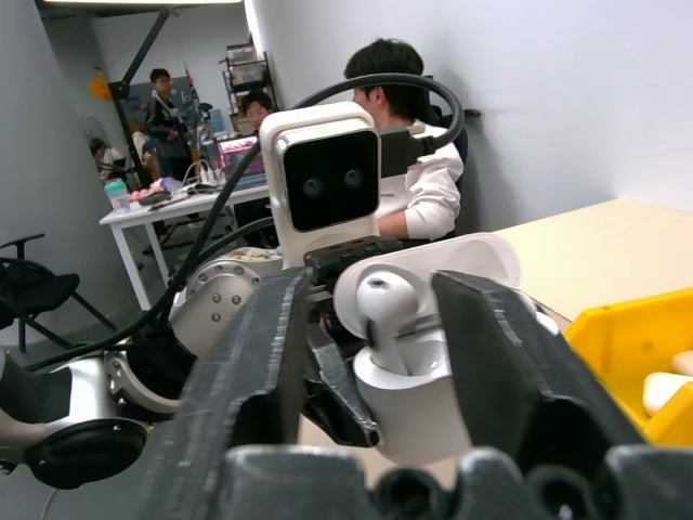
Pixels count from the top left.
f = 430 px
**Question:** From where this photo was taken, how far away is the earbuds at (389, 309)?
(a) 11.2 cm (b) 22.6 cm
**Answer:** (a)

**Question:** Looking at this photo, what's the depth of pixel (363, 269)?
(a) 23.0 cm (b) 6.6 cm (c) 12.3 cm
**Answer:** (c)

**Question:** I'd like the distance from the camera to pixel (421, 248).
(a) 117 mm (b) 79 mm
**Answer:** (a)

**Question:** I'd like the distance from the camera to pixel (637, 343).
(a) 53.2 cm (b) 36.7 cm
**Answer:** (b)

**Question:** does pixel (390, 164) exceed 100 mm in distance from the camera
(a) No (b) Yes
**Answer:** (b)

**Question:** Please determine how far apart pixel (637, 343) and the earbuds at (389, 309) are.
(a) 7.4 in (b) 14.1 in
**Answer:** (b)

